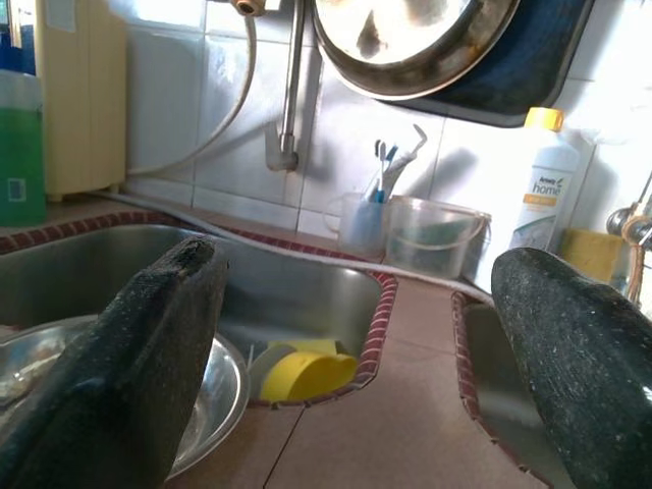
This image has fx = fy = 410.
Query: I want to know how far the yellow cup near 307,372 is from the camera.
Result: 40.0 cm
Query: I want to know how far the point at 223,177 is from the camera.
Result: 68.1 cm
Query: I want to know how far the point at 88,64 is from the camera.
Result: 57.6 cm
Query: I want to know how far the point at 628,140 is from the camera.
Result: 52.0 cm
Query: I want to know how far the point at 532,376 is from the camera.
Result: 8.3 cm
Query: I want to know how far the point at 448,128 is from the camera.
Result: 57.8 cm
